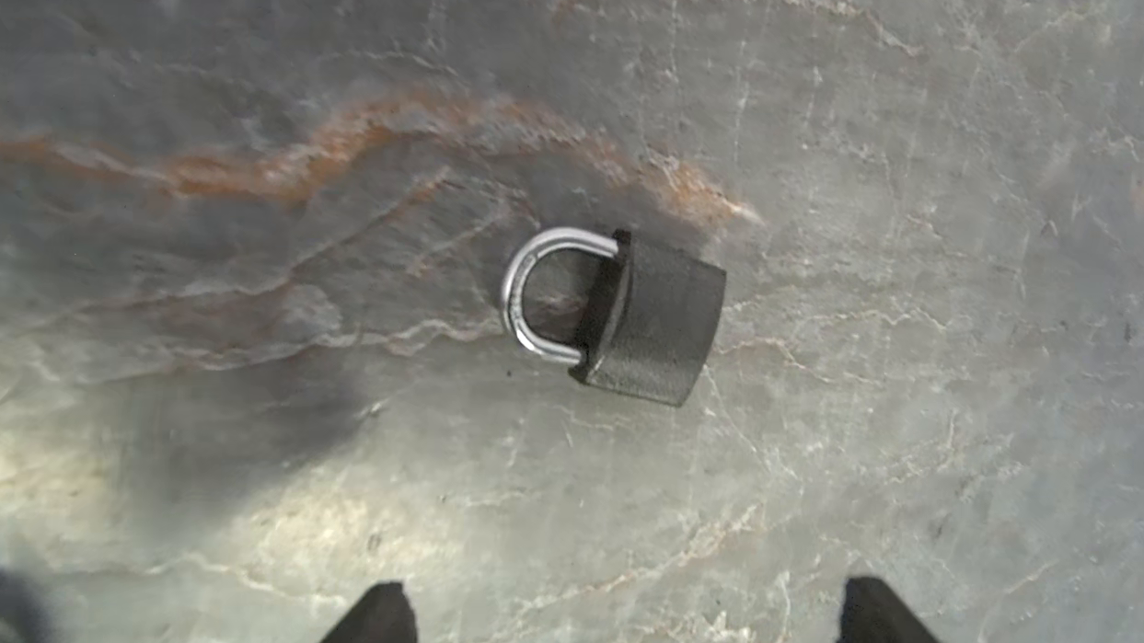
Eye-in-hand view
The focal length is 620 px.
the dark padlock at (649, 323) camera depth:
130 mm
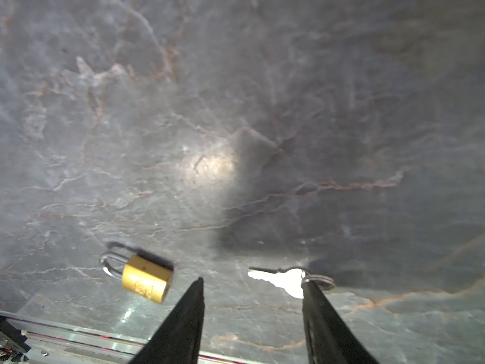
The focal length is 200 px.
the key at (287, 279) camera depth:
102 mm
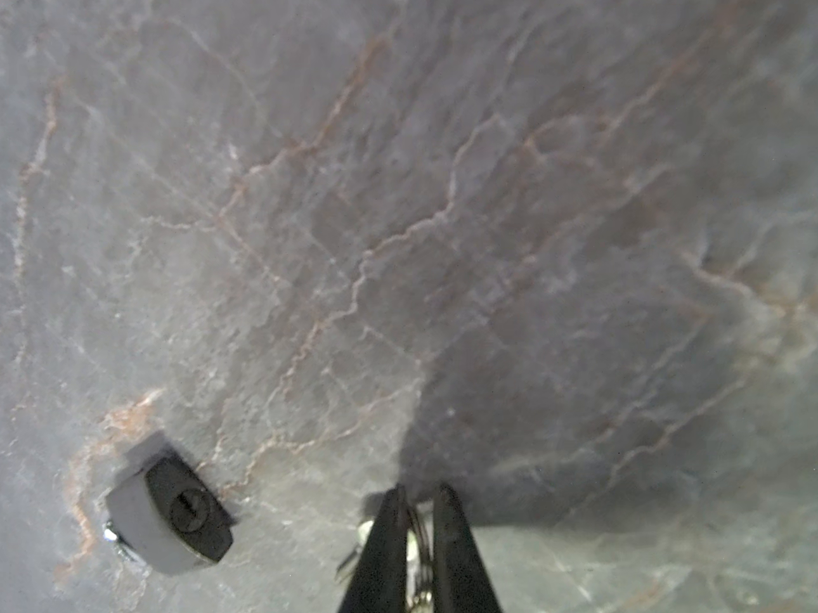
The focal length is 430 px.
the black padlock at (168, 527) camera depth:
116 mm
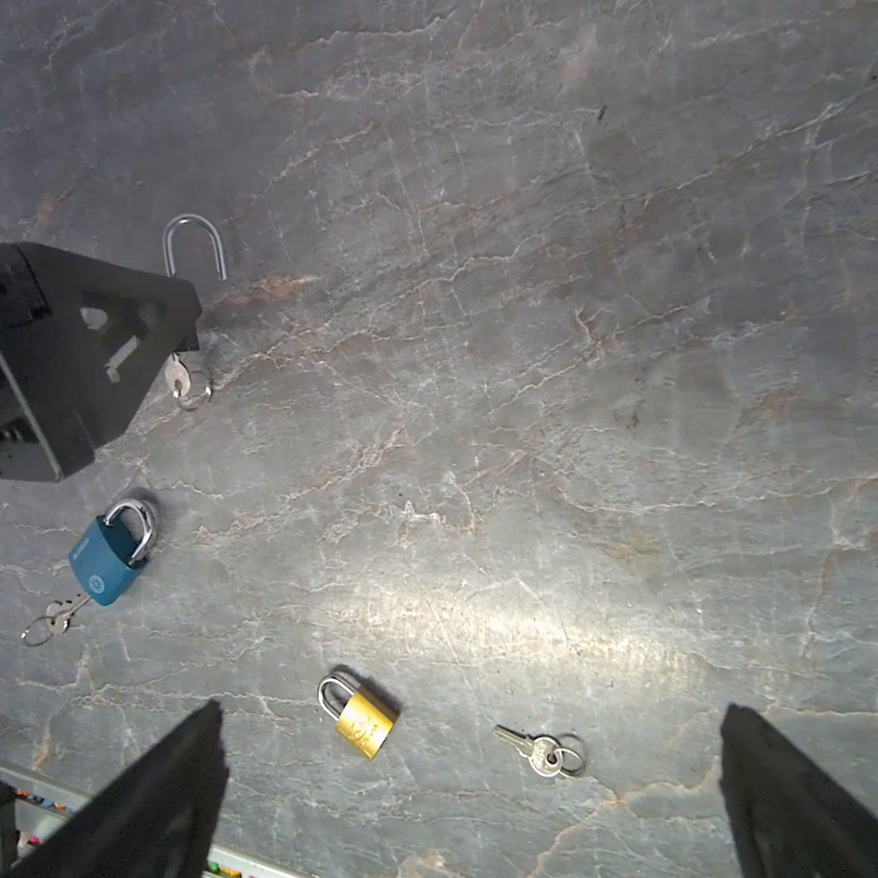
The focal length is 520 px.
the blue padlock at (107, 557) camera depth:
289 mm
